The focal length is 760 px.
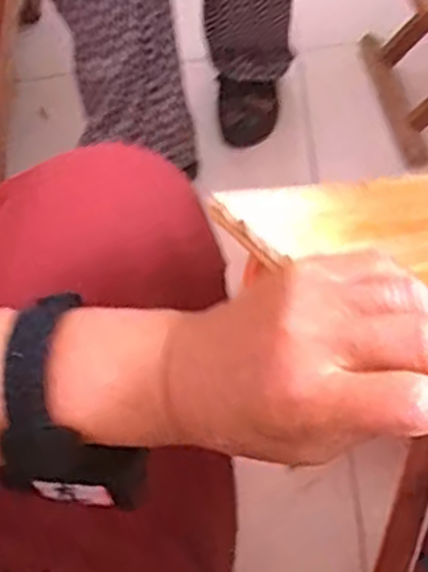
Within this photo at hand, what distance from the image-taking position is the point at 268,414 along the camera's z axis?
28.6 centimetres

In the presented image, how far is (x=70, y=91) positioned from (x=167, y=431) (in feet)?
3.05

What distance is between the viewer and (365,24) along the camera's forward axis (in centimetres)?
117.4

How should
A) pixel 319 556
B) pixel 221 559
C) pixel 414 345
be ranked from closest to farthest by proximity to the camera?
pixel 414 345, pixel 221 559, pixel 319 556

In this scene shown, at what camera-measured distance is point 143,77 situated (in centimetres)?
90.1

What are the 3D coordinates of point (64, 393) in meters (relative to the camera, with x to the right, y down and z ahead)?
(-0.062, 0.044, 0.323)

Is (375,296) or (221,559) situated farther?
(221,559)

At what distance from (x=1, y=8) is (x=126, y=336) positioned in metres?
0.81

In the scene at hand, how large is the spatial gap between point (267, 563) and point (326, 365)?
0.52 meters

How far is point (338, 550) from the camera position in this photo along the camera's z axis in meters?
0.76

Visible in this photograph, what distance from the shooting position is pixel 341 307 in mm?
291

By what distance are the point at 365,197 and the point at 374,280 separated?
0.450 feet

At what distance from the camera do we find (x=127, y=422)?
0.32 metres

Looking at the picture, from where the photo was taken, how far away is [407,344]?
0.28m

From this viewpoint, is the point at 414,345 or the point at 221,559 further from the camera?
the point at 221,559

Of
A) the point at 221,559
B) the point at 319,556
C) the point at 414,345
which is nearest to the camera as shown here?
the point at 414,345

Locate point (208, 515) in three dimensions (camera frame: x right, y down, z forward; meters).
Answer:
(-0.003, 0.147, 0.504)

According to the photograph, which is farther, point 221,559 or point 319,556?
point 319,556

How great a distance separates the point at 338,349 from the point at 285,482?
1.733ft

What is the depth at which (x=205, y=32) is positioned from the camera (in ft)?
3.45

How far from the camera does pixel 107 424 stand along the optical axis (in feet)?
1.07

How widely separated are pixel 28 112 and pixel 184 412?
90.7cm

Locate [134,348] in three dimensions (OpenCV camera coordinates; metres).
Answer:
(-0.033, 0.026, 0.322)
